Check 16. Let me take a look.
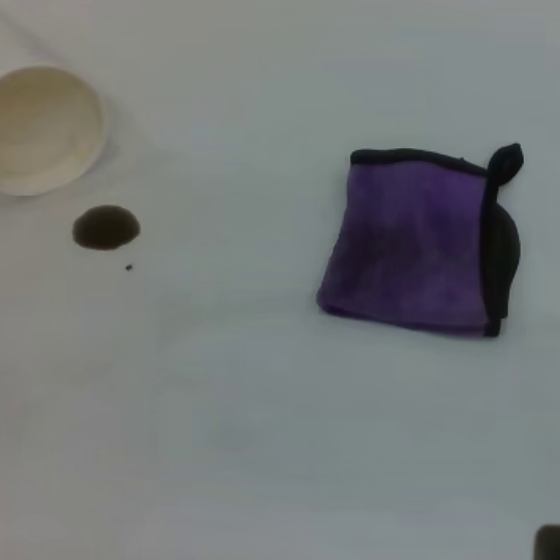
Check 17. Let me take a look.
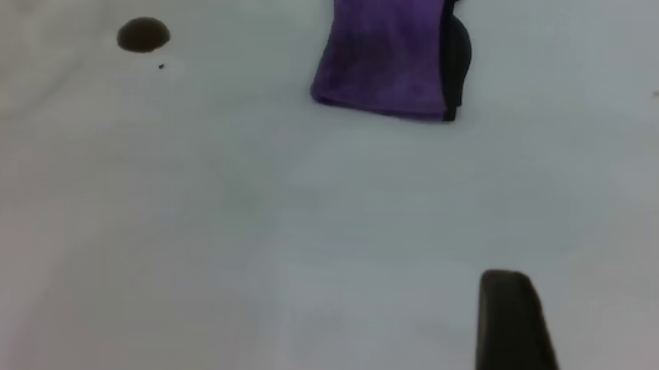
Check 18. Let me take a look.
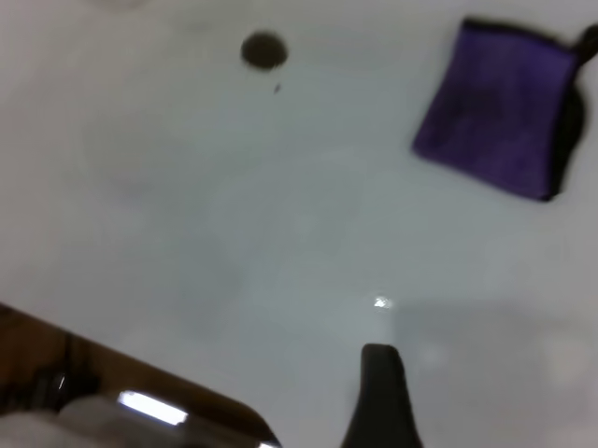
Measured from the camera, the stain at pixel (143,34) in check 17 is 59.6 centimeters away.
